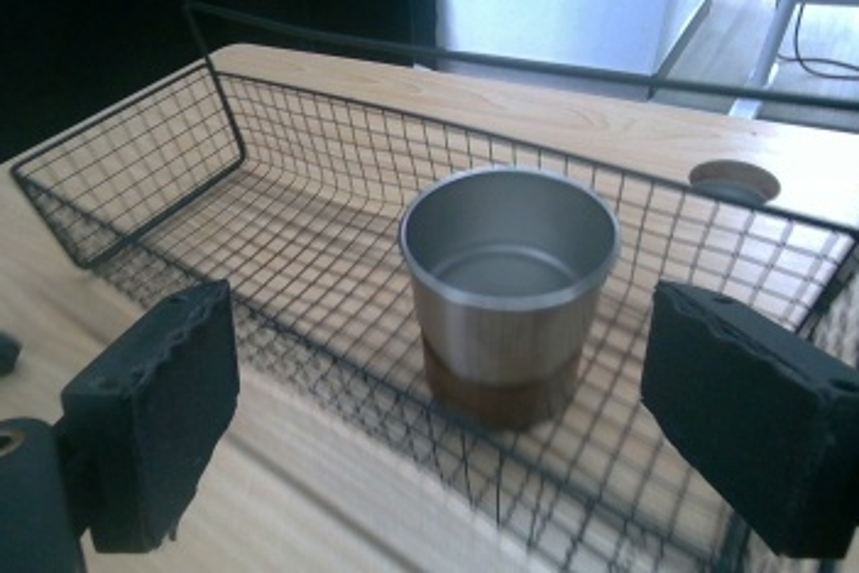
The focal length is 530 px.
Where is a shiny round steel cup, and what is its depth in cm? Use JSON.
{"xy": [510, 248], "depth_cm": 23.6}
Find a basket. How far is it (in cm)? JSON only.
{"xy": [243, 179], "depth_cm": 40.4}
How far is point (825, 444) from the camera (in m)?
0.06
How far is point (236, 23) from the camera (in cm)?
142.8
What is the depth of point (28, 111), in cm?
110.0
